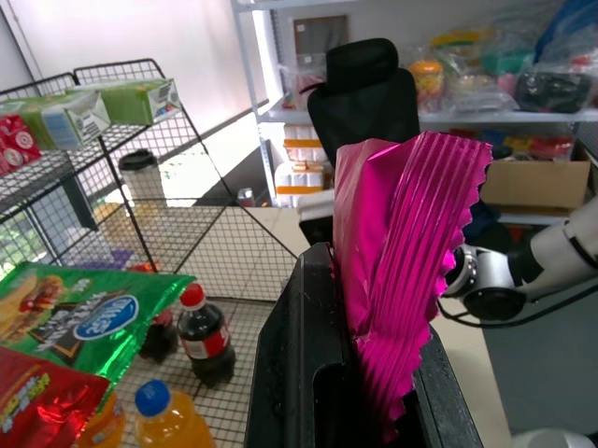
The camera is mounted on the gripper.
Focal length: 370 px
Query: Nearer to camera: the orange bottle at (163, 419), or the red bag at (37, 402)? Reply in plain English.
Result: Between the orange bottle at (163, 419) and the red bag at (37, 402), the one closer to the camera is the red bag.
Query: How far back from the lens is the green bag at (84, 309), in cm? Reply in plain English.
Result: From the viewpoint of this photo, the green bag at (84, 309) is 32.5 cm away.
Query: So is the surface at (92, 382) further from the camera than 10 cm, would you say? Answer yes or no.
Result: Yes.
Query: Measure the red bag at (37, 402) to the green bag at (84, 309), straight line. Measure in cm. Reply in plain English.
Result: The red bag at (37, 402) and the green bag at (84, 309) sit about 11.3 cm from each other.
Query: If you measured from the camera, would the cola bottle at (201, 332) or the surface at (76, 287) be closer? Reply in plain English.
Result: Checking the cola bottle at (201, 332) against the surface at (76, 287), the one with less depth is the surface at (76, 287).
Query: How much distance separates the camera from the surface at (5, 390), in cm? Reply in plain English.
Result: The scene depth at the surface at (5, 390) is 23.1 cm.
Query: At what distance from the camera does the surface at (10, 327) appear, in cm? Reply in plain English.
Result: Relative to the camera, the surface at (10, 327) sits at a depth of 31.5 cm.
